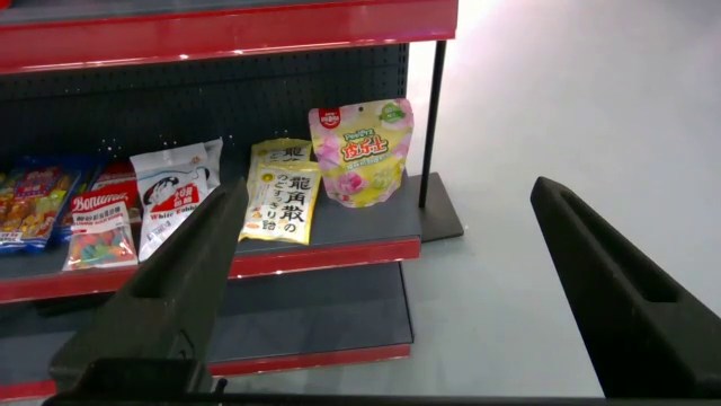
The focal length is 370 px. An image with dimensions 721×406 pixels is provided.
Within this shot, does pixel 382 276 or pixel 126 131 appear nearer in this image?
pixel 126 131

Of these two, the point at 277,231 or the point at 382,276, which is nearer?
the point at 277,231

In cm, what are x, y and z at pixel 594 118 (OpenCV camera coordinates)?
(99.6, -37.6, 157.8)

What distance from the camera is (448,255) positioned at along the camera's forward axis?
1212 mm

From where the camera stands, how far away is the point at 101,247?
65.7 centimetres

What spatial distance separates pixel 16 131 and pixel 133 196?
310 mm

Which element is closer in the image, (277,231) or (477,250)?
(277,231)

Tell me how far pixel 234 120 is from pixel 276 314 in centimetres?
53.0

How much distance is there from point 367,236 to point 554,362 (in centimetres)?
72.6

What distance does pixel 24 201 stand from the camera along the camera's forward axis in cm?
71.1

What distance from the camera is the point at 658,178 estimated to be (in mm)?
1413

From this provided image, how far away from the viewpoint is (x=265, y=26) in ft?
1.111

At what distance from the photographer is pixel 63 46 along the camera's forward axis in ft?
1.095

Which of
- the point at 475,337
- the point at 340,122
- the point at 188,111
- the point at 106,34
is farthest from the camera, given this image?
the point at 475,337

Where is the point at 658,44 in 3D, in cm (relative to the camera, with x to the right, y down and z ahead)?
(149.0, -81.6, 185.3)

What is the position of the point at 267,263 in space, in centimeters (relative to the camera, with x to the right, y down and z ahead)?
(-16.9, 10.3, 66.3)

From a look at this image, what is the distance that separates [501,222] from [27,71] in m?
1.252

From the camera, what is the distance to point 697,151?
1496mm

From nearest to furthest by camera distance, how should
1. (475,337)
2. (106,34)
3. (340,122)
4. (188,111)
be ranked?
1. (106,34)
2. (340,122)
3. (188,111)
4. (475,337)

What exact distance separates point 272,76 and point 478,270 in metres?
0.848

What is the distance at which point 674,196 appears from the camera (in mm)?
1361

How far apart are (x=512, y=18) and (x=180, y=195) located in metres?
1.928

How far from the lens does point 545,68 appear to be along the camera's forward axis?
5.692 feet
